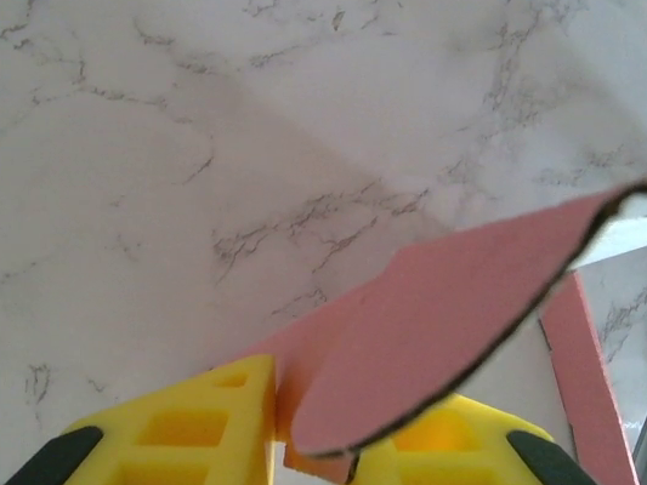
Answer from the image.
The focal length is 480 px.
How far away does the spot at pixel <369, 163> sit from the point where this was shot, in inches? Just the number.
9.9

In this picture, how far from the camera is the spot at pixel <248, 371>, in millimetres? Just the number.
82

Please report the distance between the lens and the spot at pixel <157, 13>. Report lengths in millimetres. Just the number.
212

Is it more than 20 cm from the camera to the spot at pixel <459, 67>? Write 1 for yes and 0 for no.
1

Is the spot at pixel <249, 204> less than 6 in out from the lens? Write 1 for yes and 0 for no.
0

